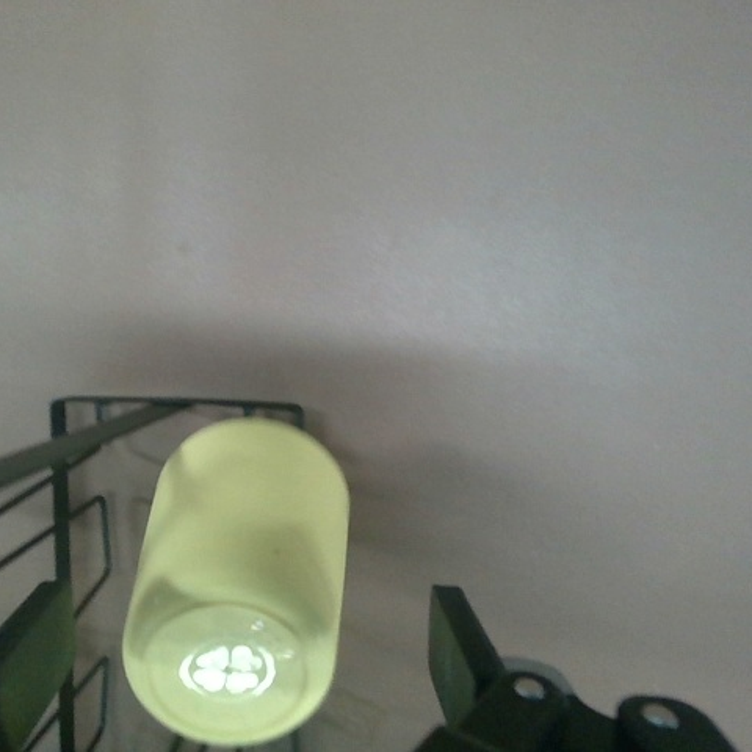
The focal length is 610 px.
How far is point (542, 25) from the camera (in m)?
0.27
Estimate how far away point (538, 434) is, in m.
0.29
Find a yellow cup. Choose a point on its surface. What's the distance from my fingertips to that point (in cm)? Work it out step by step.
Where the fingertips would meet: at (258, 599), depth: about 16.4 cm
Yellow cup: at (238, 580), depth: about 15.6 cm
Forward = object depth - fingertip depth = 15.6 - 16.4 = -0.8 cm
Right of the fingertips: about -0.5 cm
Down from the fingertips: about -0.8 cm
Distance = sqrt(forward^2 + right^2 + down^2) = sqrt((-0.8)^2 + (-0.5)^2 + (-0.8)^2) = 1.2 cm
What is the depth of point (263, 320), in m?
0.30
